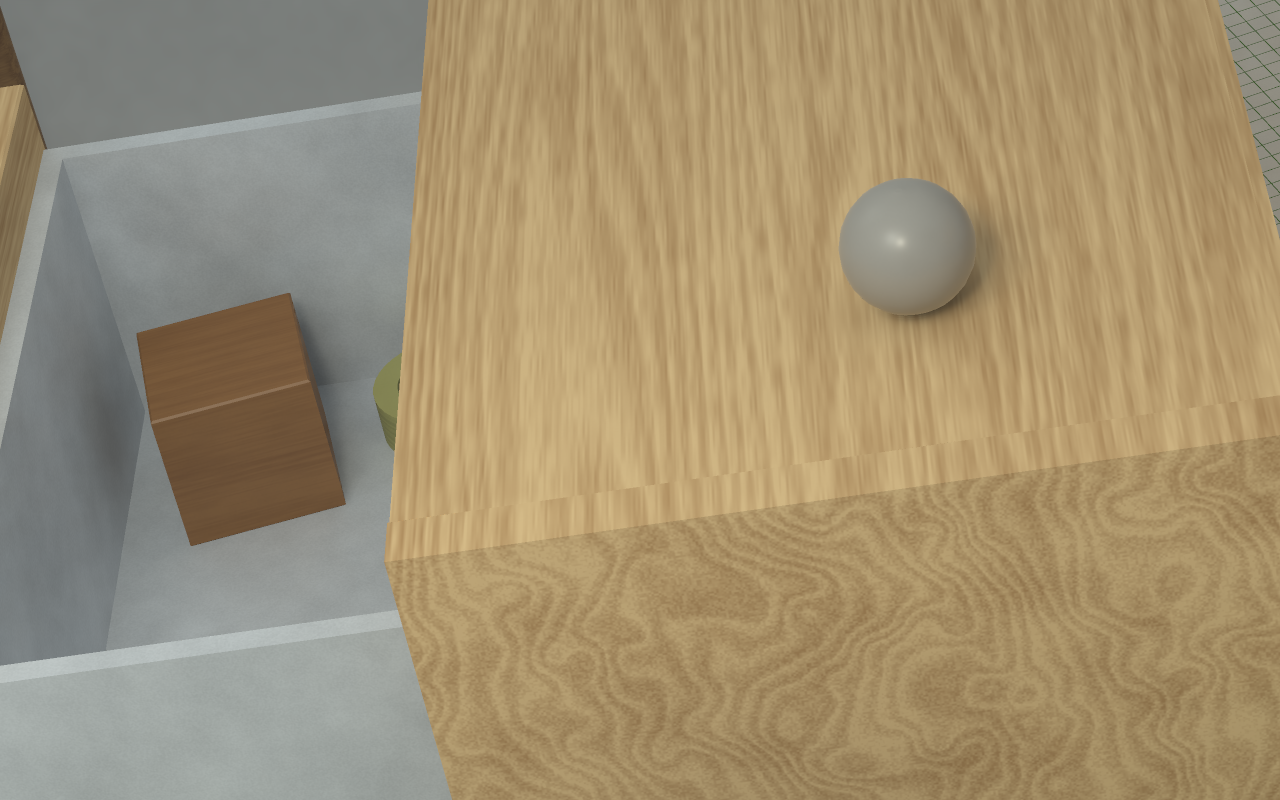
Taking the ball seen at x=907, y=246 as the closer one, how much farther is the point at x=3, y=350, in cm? approx. 18.0 cm
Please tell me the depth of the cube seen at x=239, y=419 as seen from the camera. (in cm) approx. 127.5 cm
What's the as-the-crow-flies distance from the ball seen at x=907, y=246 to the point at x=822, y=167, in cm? approx. 10.2 cm
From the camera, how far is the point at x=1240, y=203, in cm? approx. 107.6 cm
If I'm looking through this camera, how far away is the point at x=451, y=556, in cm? approx. 101.2 cm
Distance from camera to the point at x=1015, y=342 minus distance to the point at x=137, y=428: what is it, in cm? approx. -31.6 cm
